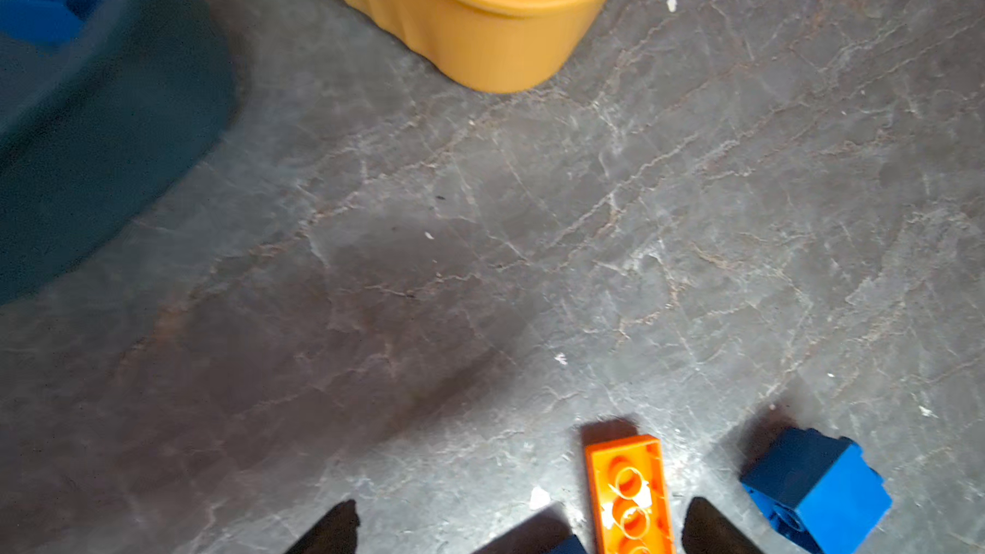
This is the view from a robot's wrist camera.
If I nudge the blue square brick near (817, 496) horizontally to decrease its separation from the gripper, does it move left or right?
left
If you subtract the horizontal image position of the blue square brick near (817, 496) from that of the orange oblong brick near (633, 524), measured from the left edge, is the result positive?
no
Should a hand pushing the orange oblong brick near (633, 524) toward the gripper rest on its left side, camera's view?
no
